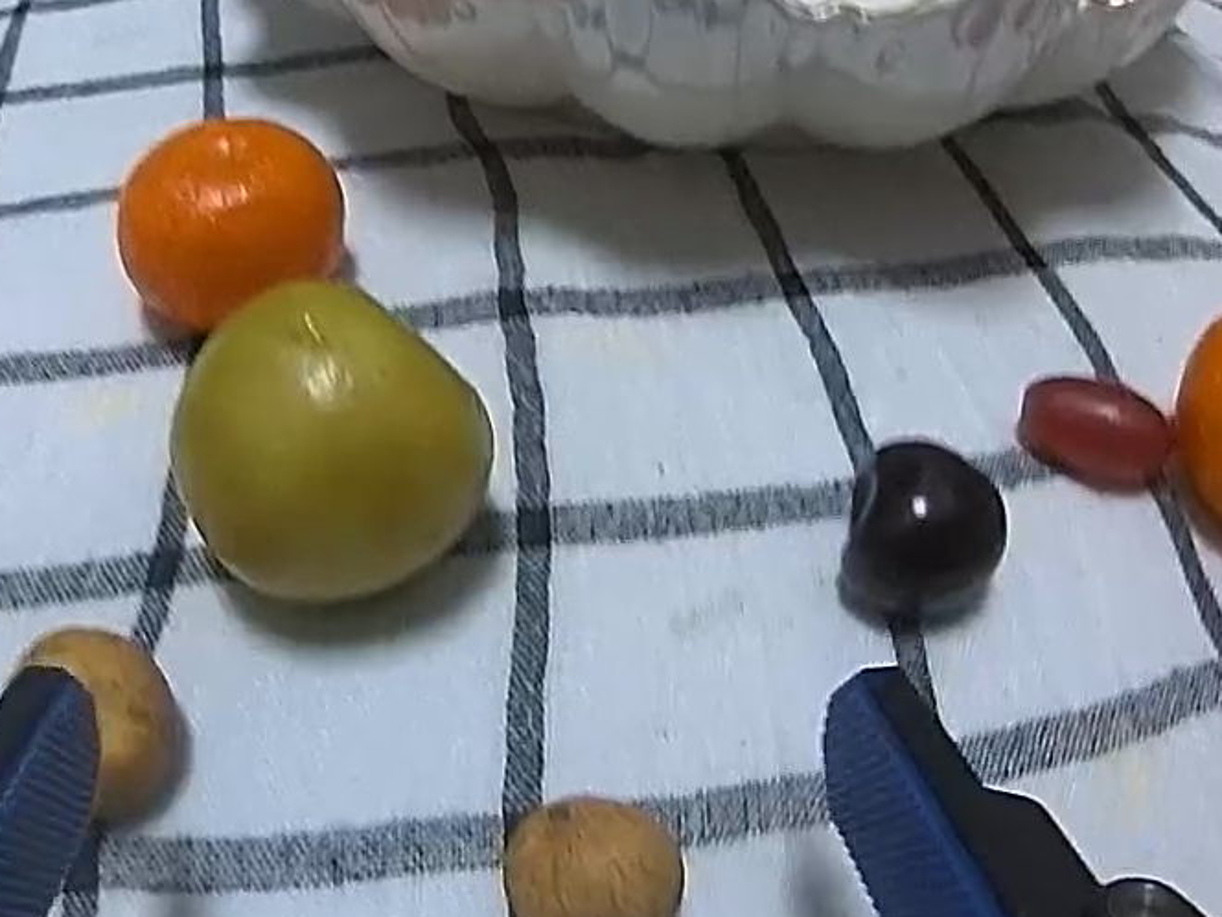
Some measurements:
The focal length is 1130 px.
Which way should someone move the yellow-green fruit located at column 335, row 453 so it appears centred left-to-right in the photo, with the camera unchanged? right
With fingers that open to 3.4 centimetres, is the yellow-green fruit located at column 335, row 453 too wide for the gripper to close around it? yes
